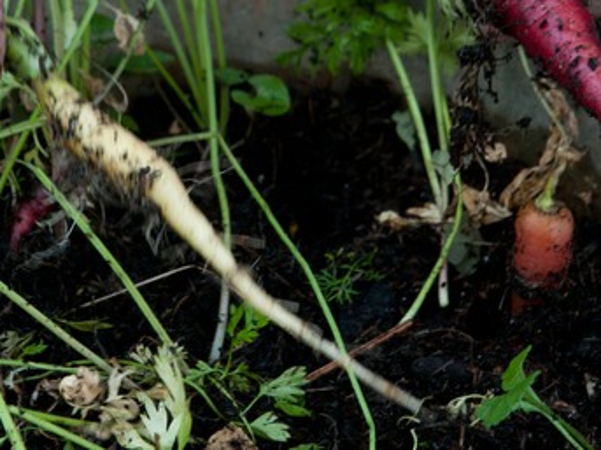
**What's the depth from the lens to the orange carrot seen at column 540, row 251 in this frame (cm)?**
About 43.5 centimeters from the camera.

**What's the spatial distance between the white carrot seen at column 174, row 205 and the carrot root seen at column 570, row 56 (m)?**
I get 0.103 meters.

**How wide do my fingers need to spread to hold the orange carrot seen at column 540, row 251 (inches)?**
Close to 0.6 inches.

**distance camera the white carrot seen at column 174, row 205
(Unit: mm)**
400 millimeters.

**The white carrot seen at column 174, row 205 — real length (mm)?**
Maybe 126 millimeters.

